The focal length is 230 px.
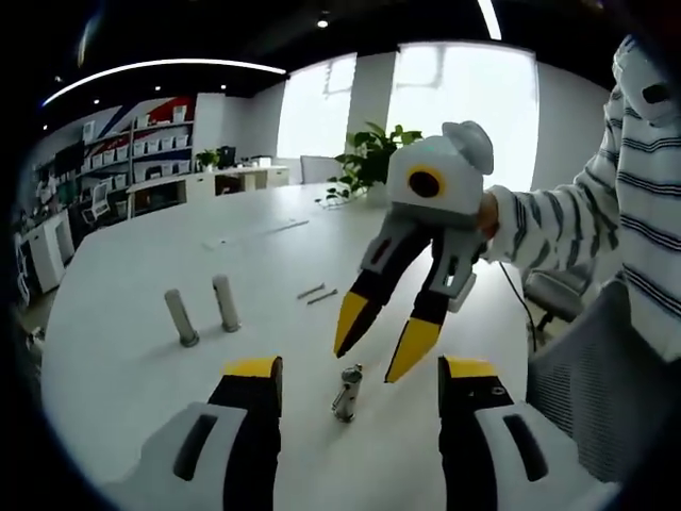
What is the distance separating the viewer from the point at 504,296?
1.193 feet

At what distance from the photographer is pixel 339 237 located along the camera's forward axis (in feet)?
1.740

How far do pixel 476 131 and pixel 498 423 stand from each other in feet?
0.574

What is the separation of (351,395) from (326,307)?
0.549ft

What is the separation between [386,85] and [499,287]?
9.422ft

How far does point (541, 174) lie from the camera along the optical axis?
160.0 cm

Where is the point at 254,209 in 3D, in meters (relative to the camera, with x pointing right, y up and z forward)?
(-0.348, 0.176, 0.702)

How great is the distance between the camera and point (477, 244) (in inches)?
6.31

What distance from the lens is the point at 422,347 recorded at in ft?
0.449

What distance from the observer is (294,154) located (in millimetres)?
3594

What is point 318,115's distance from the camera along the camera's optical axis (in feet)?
10.006

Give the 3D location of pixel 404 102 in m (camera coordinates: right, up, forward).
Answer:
(0.589, 1.934, 2.229)

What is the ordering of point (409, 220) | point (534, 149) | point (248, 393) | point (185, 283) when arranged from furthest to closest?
point (534, 149) > point (185, 283) > point (409, 220) > point (248, 393)

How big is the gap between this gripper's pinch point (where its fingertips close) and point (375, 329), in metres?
0.153

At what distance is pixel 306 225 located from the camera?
0.599 meters

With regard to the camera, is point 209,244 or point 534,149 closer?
point 209,244

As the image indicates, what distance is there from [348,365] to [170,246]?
0.478 m

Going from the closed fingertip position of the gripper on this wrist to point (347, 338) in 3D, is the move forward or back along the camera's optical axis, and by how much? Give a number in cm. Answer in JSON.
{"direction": "forward", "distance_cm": 4.3}

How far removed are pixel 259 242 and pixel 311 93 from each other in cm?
381.5

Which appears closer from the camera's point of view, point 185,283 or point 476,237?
point 476,237

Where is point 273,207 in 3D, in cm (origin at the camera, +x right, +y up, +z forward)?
(-29.1, 18.9, 74.3)

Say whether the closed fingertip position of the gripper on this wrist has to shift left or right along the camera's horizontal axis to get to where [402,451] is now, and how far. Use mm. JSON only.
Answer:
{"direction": "right", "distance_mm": 33}

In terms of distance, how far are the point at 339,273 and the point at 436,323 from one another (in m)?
0.254

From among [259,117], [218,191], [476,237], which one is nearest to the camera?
[476,237]

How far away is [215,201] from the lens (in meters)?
0.789

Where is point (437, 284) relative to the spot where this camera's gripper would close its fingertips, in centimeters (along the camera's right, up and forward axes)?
(5.5, 4.1, 3.9)

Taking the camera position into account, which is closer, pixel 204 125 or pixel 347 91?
pixel 347 91
